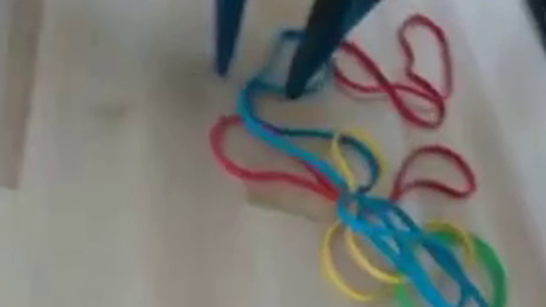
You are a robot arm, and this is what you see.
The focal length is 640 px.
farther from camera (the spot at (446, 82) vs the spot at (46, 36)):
The spot at (446, 82).
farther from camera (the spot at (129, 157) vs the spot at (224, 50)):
The spot at (224, 50).
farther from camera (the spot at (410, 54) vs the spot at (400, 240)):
The spot at (410, 54).
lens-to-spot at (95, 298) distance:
20.3 cm.
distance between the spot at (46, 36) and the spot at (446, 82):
22.0 cm.
